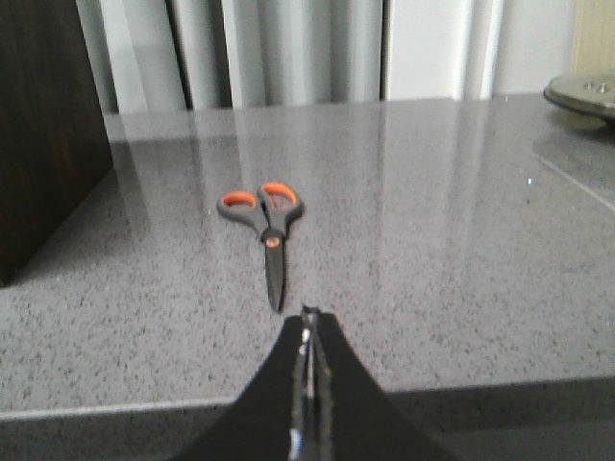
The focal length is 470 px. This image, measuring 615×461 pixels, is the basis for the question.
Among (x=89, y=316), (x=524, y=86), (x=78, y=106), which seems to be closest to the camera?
(x=89, y=316)

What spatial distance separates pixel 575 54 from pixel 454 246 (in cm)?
65.9

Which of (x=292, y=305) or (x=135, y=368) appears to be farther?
(x=292, y=305)

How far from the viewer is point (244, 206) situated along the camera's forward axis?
464 millimetres

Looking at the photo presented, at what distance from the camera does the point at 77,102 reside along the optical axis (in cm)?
48.8

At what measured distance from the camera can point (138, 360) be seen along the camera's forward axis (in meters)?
0.284

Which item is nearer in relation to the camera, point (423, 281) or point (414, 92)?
point (423, 281)

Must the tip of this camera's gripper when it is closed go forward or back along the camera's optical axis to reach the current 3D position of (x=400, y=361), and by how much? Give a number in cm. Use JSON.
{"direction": "forward", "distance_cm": 16.0}

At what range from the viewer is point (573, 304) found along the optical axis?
319mm

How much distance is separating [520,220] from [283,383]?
0.397 m

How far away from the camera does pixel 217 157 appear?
1.965 feet

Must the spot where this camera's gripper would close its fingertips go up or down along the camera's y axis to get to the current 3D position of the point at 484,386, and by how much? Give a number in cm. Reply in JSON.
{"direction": "down", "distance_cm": 5.9}

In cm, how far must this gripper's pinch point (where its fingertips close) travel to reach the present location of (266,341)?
18.6

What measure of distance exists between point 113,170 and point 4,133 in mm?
205

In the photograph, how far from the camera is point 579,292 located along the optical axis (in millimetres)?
331

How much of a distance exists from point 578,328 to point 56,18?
512 mm

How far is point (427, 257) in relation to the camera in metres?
0.376

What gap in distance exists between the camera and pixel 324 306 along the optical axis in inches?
12.77

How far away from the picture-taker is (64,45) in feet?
1.535

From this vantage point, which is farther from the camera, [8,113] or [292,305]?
[8,113]

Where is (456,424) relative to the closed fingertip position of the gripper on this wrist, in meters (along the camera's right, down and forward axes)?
(0.083, 0.086, 0.155)

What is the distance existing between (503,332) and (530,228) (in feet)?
0.499

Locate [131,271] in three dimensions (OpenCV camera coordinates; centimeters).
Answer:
(-14.1, 4.0, 37.1)

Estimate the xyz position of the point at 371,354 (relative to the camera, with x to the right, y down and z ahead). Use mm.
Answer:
(36, 81, 283)

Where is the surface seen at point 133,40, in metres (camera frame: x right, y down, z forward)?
(-0.284, -0.287, 0.757)

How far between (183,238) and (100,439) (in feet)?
0.610

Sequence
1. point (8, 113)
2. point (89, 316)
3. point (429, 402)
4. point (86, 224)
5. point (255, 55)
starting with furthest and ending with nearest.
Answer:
point (255, 55) > point (86, 224) > point (8, 113) > point (89, 316) > point (429, 402)
